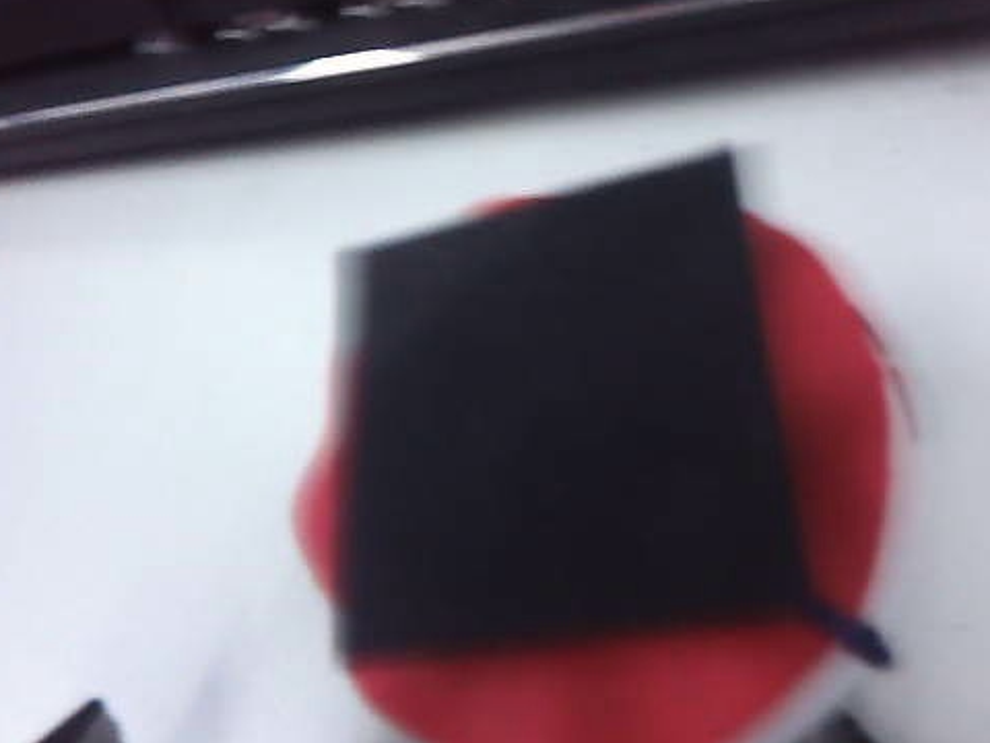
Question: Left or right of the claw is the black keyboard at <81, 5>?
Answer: Left

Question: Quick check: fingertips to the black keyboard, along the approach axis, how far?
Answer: 10.3 centimeters

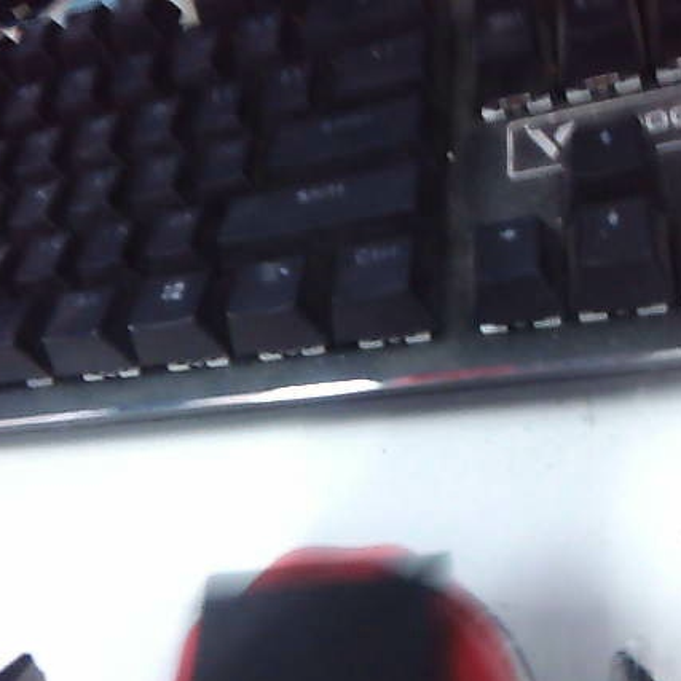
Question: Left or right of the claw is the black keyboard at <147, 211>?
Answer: Left

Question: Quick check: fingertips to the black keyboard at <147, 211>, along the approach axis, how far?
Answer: 11.4 centimeters

